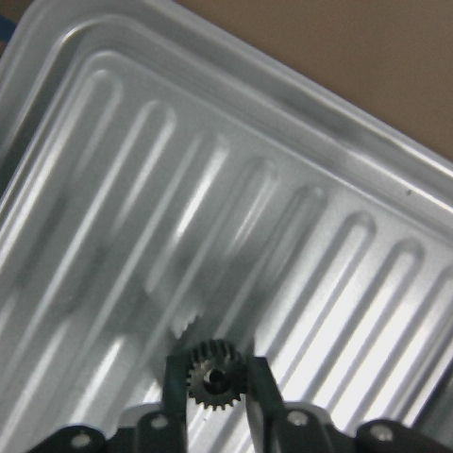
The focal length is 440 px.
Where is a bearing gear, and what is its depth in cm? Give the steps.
Position in the image: (217, 368)
Opposite edges: (217, 340), (217, 408)
Apparent span = 408 − 340 = 68 px
Actual span ≈ 2.2 cm
Distance from the camera = focal length × actual span ÷ apparent span = 440 × 2.2 ÷ 68 = 14.2 cm
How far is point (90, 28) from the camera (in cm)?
14.3
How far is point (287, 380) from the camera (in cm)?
16.0
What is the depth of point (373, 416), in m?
0.162
